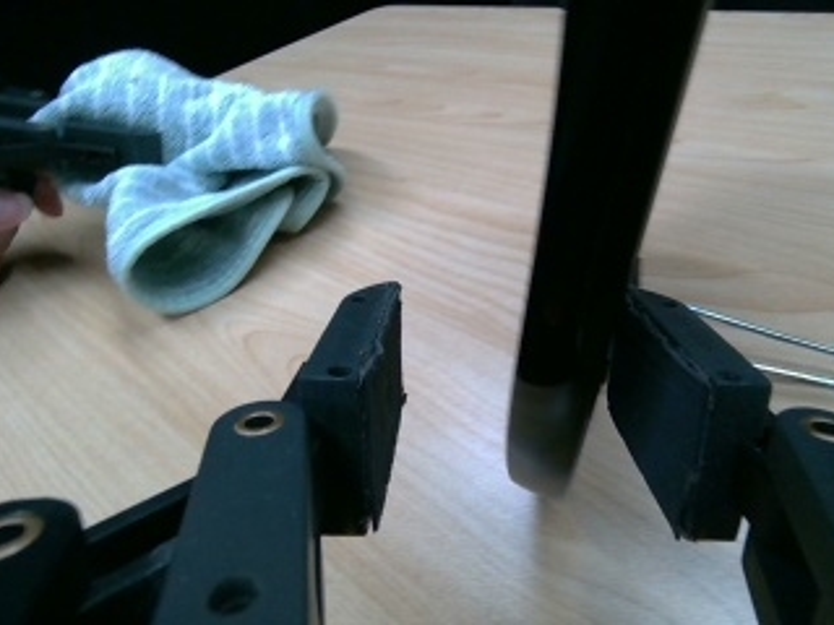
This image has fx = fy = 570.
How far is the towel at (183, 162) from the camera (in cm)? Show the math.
True span ≈ 10.4 cm
Endpoints: (108, 207), (303, 92)
Apparent span = √((303 − 108)² + (207 − 92)²) = 226 px
Distance = focal length × true span / apparent span = 570 × 10.4 / 226 = 26.2 cm
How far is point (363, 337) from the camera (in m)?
0.086
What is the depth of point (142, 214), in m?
0.239
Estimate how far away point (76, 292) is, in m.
0.285
